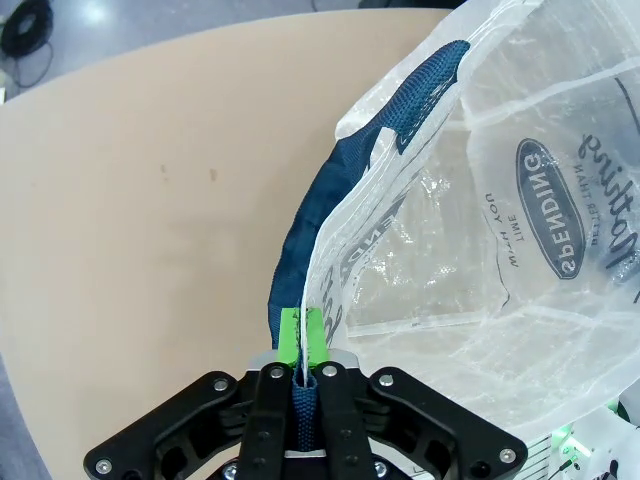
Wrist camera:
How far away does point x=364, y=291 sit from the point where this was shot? about 39.3 centimetres
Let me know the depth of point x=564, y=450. about 57.8 centimetres
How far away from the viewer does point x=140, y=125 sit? about 37.5 centimetres
